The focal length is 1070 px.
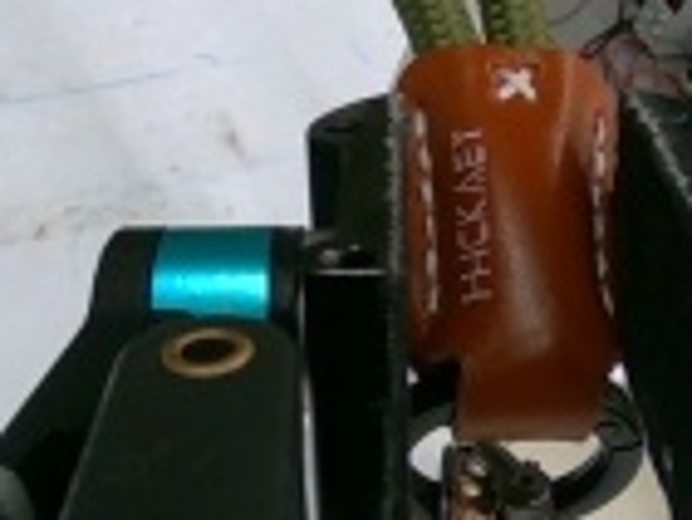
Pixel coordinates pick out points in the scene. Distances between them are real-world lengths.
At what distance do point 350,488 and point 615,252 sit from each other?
0.122 ft

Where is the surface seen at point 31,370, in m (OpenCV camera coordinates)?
(-0.092, 0.032, 0.324)

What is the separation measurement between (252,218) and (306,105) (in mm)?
71

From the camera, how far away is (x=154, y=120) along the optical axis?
40.6cm

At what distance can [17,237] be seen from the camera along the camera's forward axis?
0.354 m

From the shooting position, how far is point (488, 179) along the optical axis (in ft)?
0.351

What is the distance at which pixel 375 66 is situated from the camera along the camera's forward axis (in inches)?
18.39

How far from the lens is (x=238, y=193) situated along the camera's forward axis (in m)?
0.394

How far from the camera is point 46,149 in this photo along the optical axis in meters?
0.383

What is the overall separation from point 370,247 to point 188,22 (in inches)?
15.16

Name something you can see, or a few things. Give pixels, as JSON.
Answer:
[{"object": "keyring", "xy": [507, 267]}]

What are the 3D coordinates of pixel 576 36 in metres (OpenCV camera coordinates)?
(0.403, -0.388, 1.822)

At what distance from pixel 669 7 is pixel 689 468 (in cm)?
176.7

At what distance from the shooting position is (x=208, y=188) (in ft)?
1.285

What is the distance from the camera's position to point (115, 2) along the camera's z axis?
44.5 cm

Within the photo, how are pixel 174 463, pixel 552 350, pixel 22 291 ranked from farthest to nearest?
pixel 22 291, pixel 552 350, pixel 174 463

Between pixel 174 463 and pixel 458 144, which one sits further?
pixel 458 144
